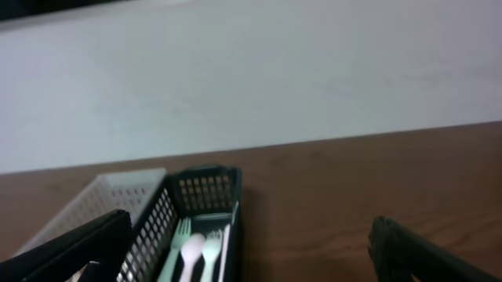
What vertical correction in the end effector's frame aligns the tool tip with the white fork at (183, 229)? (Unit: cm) 21.8 cm down
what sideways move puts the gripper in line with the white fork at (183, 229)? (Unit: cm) 10.1 cm left
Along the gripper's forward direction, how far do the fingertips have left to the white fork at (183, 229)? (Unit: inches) approx. 8.9 in
